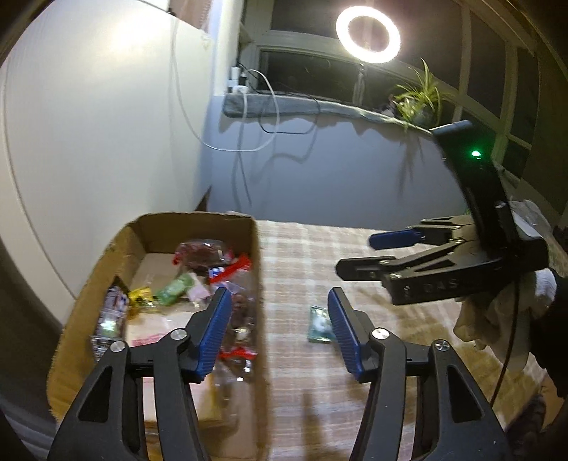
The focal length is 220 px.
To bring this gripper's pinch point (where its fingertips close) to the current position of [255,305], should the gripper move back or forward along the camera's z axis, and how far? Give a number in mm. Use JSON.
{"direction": "forward", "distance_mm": 41}

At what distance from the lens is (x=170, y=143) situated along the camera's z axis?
38.9cm

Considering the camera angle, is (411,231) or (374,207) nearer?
(411,231)

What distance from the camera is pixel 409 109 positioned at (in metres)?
0.532

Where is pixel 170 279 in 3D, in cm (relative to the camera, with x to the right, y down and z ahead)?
(-13.1, 5.3, 23.4)

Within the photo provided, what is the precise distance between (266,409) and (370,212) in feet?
2.664

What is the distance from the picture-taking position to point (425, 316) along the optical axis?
0.226 m

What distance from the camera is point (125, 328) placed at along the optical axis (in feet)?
0.472

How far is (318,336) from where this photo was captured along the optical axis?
0.661 feet

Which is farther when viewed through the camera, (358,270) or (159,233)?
(159,233)

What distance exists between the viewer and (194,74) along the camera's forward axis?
0.398 m

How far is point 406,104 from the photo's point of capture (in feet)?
1.772

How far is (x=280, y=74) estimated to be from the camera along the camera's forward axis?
1106 millimetres

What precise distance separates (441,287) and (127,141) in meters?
0.391

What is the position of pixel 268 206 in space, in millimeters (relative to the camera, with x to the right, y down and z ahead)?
(-44, -106, 798)

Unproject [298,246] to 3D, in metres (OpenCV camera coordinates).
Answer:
(0.026, 0.016, 0.316)

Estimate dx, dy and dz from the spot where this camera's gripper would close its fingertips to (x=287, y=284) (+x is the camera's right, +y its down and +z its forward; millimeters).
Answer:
(8, 24, 128)

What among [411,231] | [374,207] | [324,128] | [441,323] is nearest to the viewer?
[411,231]

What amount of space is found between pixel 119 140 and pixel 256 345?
1.022 feet

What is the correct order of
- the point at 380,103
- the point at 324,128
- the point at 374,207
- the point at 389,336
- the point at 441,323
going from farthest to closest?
the point at 380,103, the point at 374,207, the point at 324,128, the point at 441,323, the point at 389,336

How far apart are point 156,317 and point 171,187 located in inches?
13.97

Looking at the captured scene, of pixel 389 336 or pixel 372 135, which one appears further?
pixel 372 135

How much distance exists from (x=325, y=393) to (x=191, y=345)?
0.149 metres

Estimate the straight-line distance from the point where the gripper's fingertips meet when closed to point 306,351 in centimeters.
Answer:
10.1

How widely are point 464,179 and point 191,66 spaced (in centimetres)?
56.3

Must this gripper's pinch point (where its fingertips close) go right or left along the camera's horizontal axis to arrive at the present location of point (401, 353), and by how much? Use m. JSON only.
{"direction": "right", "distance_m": 0.043}

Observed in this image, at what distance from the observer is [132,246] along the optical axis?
0.232 metres
